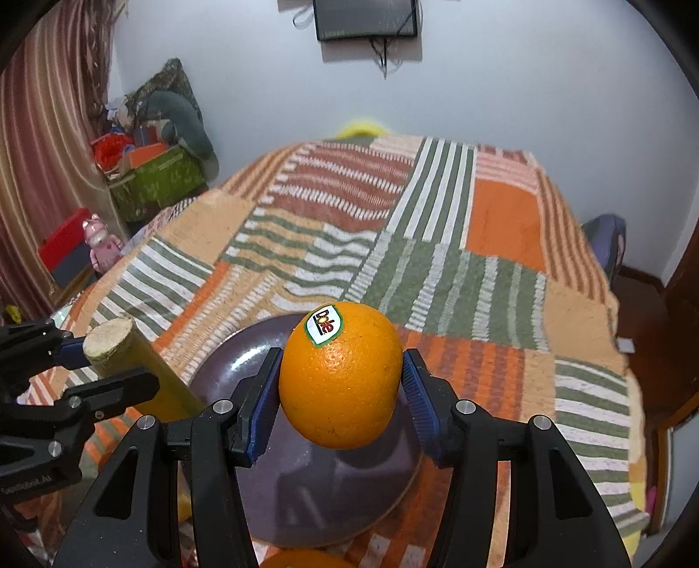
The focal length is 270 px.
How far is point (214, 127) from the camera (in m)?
1.170
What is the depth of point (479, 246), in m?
0.298
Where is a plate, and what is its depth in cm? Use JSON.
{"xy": [306, 496], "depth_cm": 14.4}
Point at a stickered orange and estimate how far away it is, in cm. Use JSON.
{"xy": [343, 355], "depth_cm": 9.1}
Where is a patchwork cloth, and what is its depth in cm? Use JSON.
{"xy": [457, 239], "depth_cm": 30.9}
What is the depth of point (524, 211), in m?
0.325
